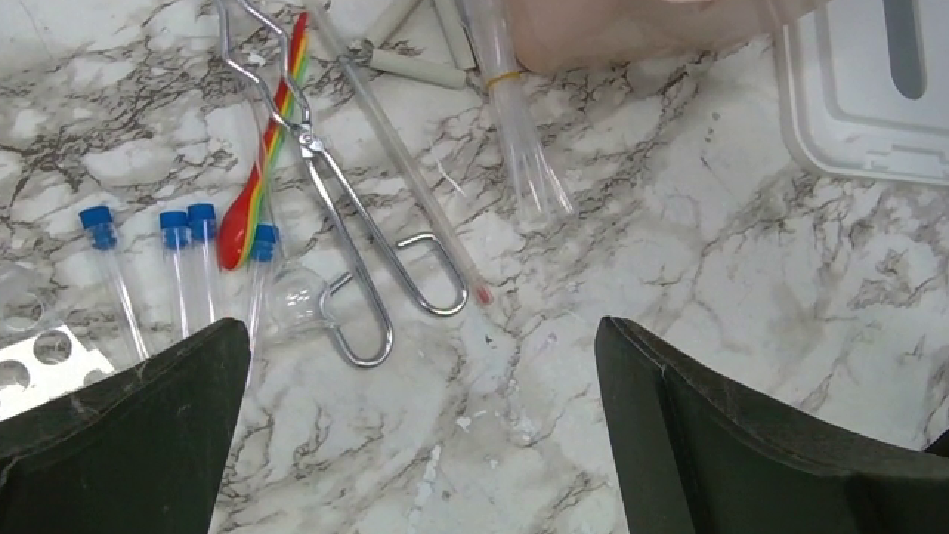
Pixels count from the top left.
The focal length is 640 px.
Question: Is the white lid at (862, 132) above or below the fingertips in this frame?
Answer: above

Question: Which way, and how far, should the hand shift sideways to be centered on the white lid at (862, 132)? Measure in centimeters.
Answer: right by 30.1 cm

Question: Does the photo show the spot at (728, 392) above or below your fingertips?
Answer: below

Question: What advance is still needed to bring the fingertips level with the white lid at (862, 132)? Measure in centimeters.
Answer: 27.4 cm

